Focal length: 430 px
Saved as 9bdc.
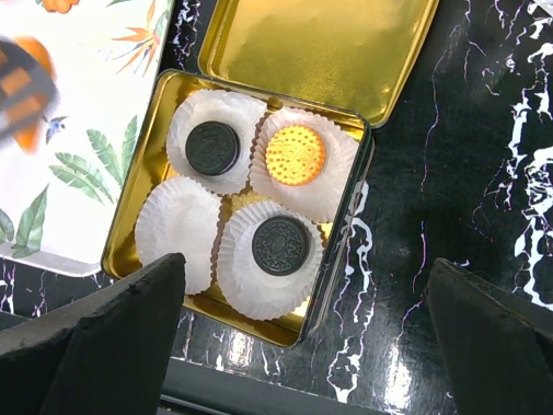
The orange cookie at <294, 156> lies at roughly 33.5 cm from the camera.
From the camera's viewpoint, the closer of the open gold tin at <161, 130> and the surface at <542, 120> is the surface at <542, 120>.
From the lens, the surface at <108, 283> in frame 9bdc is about 40.0 cm away.
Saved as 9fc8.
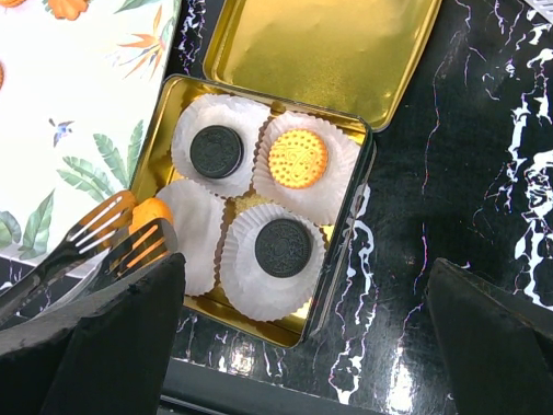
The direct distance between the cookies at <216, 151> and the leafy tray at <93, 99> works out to 15.1 cm.
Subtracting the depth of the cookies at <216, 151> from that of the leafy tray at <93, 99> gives 6.1 cm.
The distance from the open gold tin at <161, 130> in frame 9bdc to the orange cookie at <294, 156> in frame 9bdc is 11.3 cm.
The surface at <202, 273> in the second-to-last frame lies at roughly 34.8 cm from the camera.
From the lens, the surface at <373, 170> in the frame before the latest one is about 33.2 cm away.
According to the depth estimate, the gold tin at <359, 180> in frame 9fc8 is 30.0 cm from the camera.
